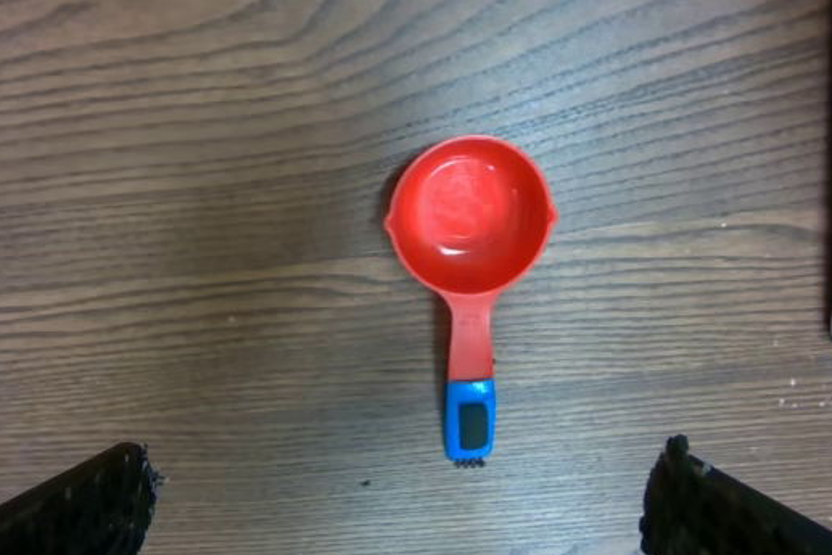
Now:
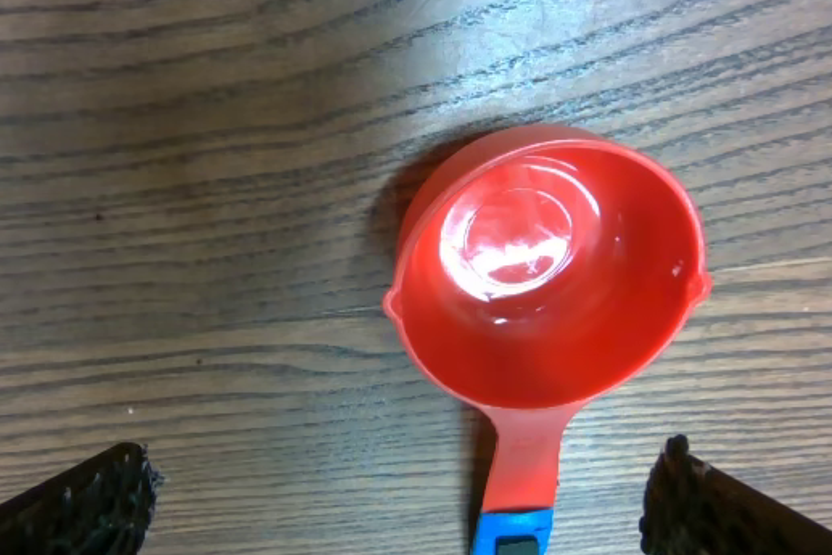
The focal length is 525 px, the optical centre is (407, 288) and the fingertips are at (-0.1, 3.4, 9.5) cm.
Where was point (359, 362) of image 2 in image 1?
[373, 287]
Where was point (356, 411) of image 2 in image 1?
[370, 321]
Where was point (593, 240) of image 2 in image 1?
[504, 204]
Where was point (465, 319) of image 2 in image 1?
[434, 246]
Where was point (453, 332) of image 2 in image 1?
[426, 250]
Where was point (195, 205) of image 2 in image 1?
[282, 188]
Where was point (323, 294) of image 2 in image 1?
[352, 242]
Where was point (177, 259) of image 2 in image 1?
[270, 220]
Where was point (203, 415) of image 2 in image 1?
[275, 323]
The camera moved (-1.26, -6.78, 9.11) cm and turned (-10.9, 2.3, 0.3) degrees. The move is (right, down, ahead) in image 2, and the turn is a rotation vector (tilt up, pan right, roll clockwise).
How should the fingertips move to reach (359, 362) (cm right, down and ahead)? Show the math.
In image 1: (373, 287)
Lens distortion: small
Corrected for the turn = (373, 287) rotated by (10.9, -2.3, -0.3) degrees = (351, 186)
Parallax in y = 186 - 362 = -176 px
Pixels from centre = 186 - 288 = -102 px
Depth = (focal length · move down - pixels from centre · move ahead) / parallax = (525 · (-6.78) - (-102) · 9.11) / (-176) = (-3559.5 - (-929.22)) / (-176) = -2630.28 / (-176) = 14.9 cm
Right of the camera = (x - centre x) · depth / focal length = (359 - 407) · 14.9 / 525 = -1.4 cm
Down from the camera = (y - centre y) · depth / focal length = (362 - 288) · 14.9 / 525 = 2.1 cm
From the fingertips = (right, down, depth) - fingertips = (-1.4, 2.1, 14.9) - (-0.1, 3.4, 9.5) = (-1.3, -1.3, 5.4) cm
Would the fingertips close on that exact spot? no
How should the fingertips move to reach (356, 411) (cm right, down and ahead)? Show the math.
In image 1: (370, 321)
Lens distortion: small
Corrected for the turn = (370, 321) rotated by (10.9, -2.3, -0.3) degrees = (348, 221)
Parallax in y = 221 - 411 = -190 px
Pixels from centre = 221 - 288 = -67 px
Depth = (focal length · move down - pixels from centre · move ahead) / parallax = (525 · (-6.78) - (-67) · 9.11) / (-190) = (-3559.5 - (-610.37)) / (-190) = -2949.13 / (-190) = 15.5 cm
Right of the camera = (x - centre x) · depth / focal length = (356 - 407) · 15.5 / 525 = -1.5 cm
Down from the camera = (y - centre y) · depth / focal length = (411 - 288) · 15.5 / 525 = 3.6 cm
From the fingertips = (right, down, depth) - fingertips = (-1.5, 3.6, 15.5) - (-0.1, 3.4, 9.5) = (-1.4, 0.2, 6.0) cm
Would the fingertips close on that exact spot? no
